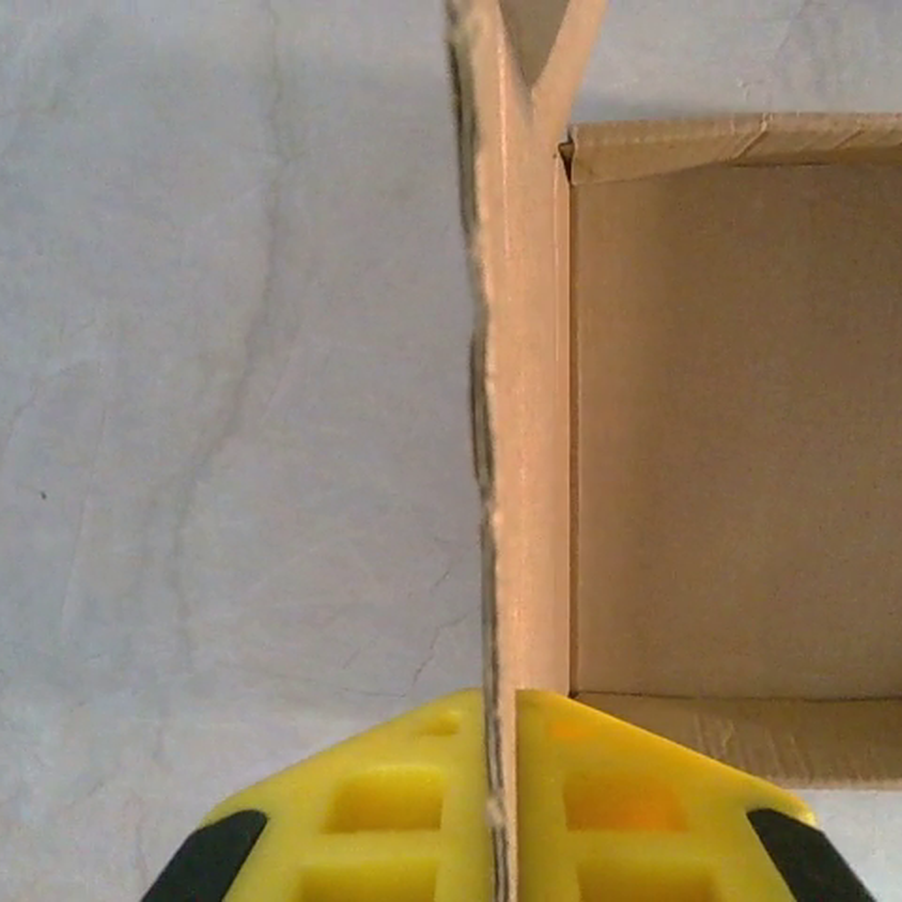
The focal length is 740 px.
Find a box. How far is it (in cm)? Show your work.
Location: (780, 346)
Edge pixels: (781, 114), (794, 783)
Size in the image = sqrt((794 - 781)^2 + (783 - 114)^2) = 669 px
Real size ≈ 20.8 cm
Distance from the camera = focal length * real size / size in the image = 740 * 20.8 / 669 = 23.0 cm
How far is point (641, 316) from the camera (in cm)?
24.7
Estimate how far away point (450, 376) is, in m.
0.280
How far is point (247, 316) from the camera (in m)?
0.288
